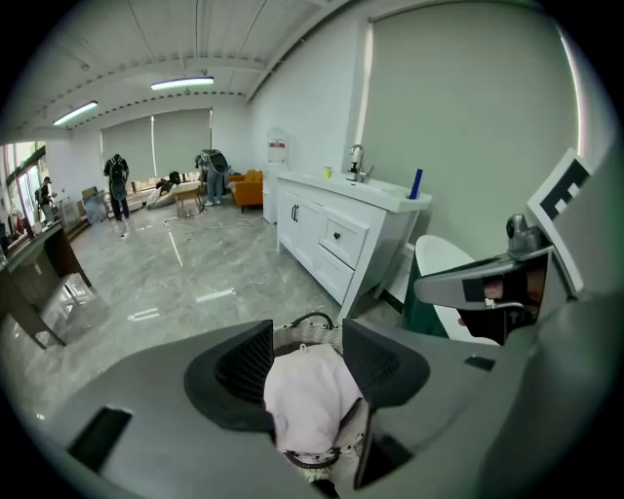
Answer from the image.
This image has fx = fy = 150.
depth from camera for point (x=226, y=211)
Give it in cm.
Point (x=226, y=211) sits about 246.4 cm away.
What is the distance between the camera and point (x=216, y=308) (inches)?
Roughly 34.6 in from the viewpoint.
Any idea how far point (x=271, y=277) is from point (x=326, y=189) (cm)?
84.4 cm or so.
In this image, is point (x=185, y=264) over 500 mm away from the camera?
yes
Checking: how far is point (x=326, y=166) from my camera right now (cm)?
Its depth is about 133.7 cm.
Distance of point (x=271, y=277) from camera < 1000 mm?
no
